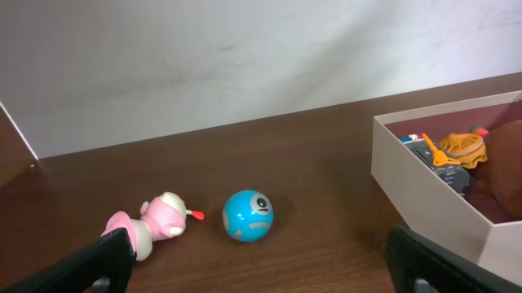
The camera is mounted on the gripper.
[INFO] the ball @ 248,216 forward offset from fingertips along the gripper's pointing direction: 6.0 inches
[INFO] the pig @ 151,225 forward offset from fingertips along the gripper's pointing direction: 6.8 inches
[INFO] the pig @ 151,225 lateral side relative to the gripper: Left
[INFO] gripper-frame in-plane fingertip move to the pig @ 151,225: Left 5.3 inches, then down 6.1 inches
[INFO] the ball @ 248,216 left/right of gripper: Left
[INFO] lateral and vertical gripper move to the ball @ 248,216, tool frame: Left 0.6 inches, then down 4.8 inches
